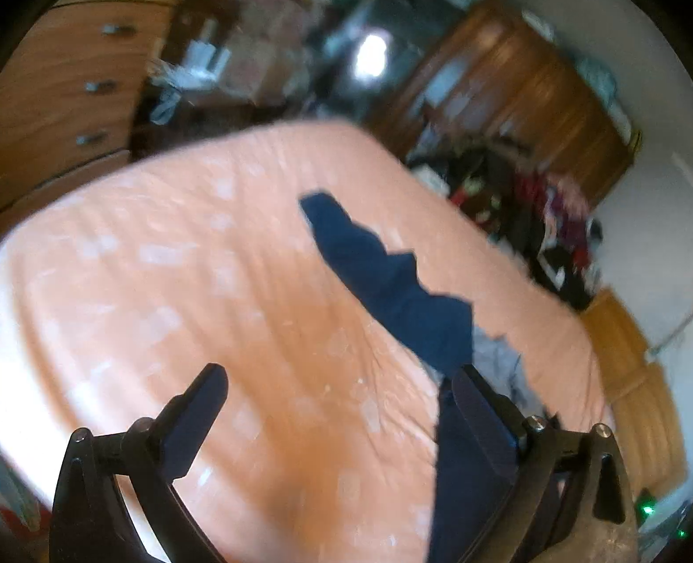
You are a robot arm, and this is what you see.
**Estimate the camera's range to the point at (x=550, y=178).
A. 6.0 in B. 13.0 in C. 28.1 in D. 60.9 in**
D.

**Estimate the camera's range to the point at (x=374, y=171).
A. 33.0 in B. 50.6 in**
A.

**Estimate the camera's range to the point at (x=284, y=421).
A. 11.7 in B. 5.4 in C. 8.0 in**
C.

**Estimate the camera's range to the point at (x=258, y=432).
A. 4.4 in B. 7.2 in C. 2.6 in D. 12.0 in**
B.

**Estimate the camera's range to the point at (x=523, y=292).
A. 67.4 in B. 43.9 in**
B.

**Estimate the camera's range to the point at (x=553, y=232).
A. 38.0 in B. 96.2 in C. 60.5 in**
C.

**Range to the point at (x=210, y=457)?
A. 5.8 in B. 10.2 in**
A.

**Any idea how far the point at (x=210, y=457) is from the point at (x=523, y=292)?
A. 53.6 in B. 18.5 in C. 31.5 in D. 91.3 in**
A.

